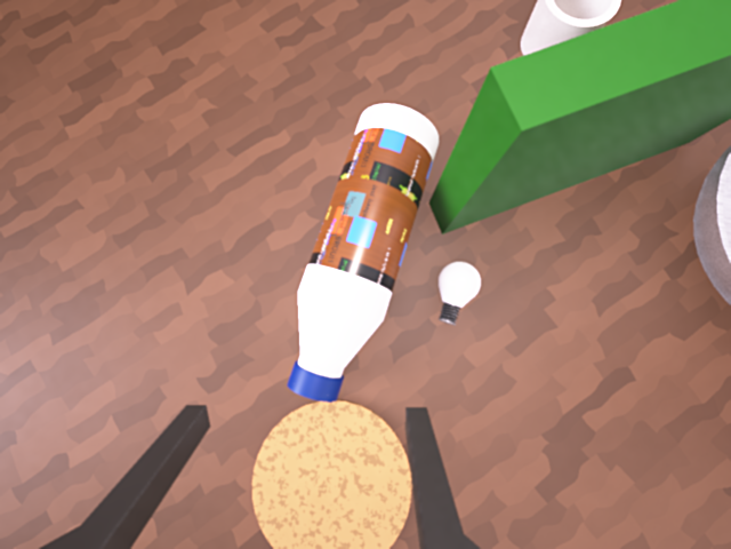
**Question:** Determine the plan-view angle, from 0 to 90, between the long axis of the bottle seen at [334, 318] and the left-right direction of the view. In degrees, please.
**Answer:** 72

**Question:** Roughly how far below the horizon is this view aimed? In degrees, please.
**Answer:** 81

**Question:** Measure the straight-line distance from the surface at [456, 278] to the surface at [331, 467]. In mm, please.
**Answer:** 140

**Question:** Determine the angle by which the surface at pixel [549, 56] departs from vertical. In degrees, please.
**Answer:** 90

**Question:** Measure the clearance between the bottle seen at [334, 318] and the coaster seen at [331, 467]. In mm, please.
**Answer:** 12

